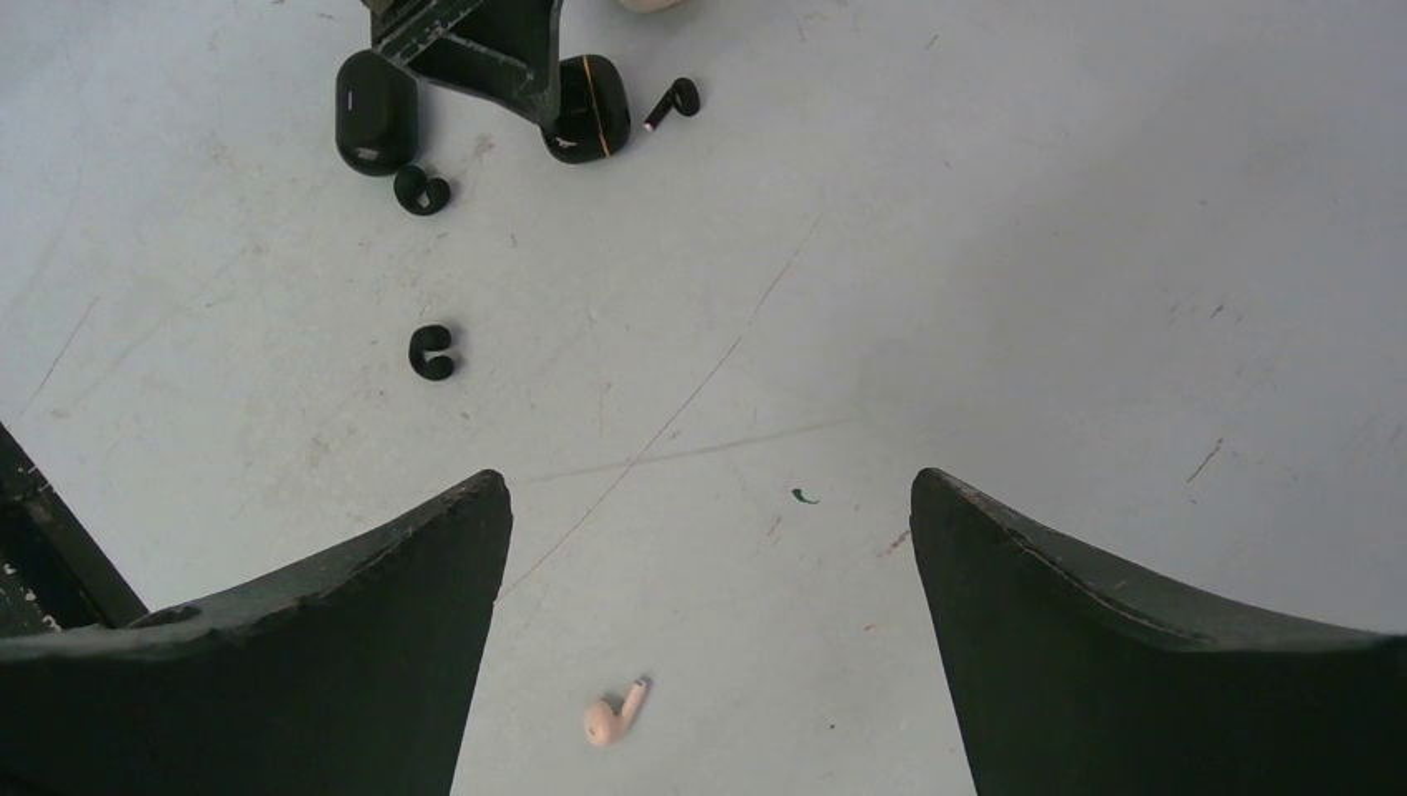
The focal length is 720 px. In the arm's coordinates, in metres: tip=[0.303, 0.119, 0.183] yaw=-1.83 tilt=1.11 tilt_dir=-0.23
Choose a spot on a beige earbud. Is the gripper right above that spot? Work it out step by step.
Beige earbud: at (608, 725)
Spot straight below the gripper: (730, 526)
Error right in the picture: about -0.052 m
Error up in the picture: about -0.083 m
Picture right, in the arm's axes = (cos(yaw), sin(yaw)) = (cos(-1.83), sin(-1.83)) = (-0.256, -0.967)
Picture up, in the arm's axes = (-sin(yaw), cos(yaw)) = (0.967, -0.256)
Move = error right * picture right + error up * picture up = -0.052 * (-0.256, -0.967) + (-0.083) * (0.967, -0.256) = (-0.067, 0.072) m
New position = tip + move = (0.303, 0.119) + (-0.067, 0.072) = (0.236, 0.191) m
Length of the move = sqrt((-0.067)^2 + 0.072^2) = 0.098 m
Lined up (within 0.02 m)? 0.098 >= 0.02, so no
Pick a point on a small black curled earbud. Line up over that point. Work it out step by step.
Small black curled earbud: at (422, 194)
Spot straight below the gripper: (730, 526)
Error right in the picture: about -0.153 m
Error up in the picture: about 0.164 m
Picture right, in the arm's axes = (cos(yaw), sin(yaw)) = (cos(-1.83), sin(-1.83)) = (-0.256, -0.967)
Picture up, in the arm's axes = (-sin(yaw), cos(yaw)) = (0.967, -0.256)
Move = error right * picture right + error up * picture up = -0.153 * (-0.256, -0.967) + 0.164 * (0.967, -0.256) = (0.198, 0.106) m
New position = tip + move = (0.303, 0.119) + (0.198, 0.106) = (0.501, 0.225) m
Length of the move = sqrt(0.198^2 + 0.106^2) = 0.225 m
Lined up before moving (within 0.02 m)? 0.225 >= 0.02, so no
